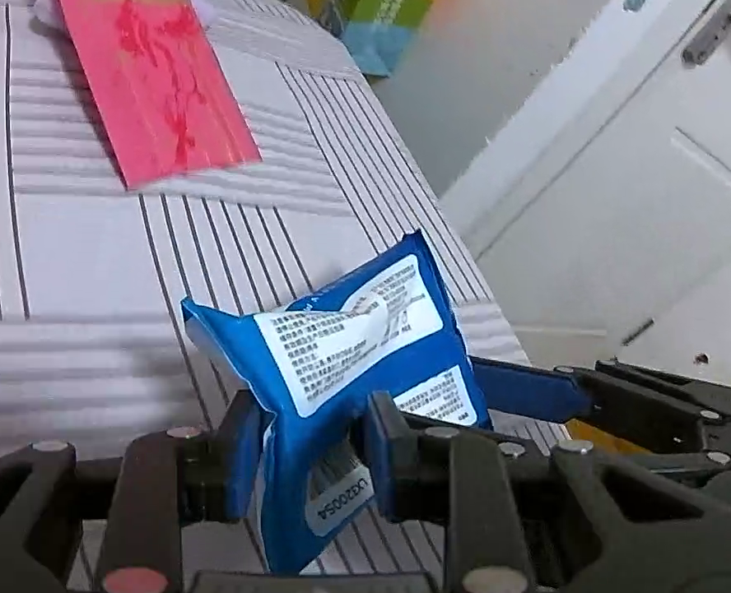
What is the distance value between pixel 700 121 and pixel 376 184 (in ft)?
2.246

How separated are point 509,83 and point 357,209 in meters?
0.431

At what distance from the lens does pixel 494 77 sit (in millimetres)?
690

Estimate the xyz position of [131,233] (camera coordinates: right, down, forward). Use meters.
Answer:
(-0.093, -0.025, 0.231)

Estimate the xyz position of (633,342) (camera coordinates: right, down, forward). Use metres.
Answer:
(0.715, 0.128, 1.526)

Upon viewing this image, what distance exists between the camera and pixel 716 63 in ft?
2.291

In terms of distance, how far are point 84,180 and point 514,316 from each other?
38.35 inches

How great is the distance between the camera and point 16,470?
0.082 meters

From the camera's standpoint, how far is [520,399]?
0.225m

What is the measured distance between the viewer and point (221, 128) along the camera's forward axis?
0.294 m

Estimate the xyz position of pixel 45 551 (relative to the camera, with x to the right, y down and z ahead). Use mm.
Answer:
(-41, 34, 68)

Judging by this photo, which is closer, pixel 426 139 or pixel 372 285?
pixel 372 285

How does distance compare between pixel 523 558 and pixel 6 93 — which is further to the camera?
pixel 6 93

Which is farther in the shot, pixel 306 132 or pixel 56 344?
pixel 306 132

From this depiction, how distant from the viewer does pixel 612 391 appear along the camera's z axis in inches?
8.40

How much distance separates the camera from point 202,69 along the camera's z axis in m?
0.294

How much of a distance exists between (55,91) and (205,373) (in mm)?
152

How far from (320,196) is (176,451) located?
0.238 m

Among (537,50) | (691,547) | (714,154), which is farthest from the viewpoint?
(714,154)

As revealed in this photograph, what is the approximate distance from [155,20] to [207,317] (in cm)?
20.7

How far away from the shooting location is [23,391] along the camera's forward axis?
0.168 metres

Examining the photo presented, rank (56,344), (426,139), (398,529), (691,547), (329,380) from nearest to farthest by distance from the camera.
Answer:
(691,547) < (329,380) < (56,344) < (398,529) < (426,139)

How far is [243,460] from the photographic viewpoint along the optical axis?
0.111 meters
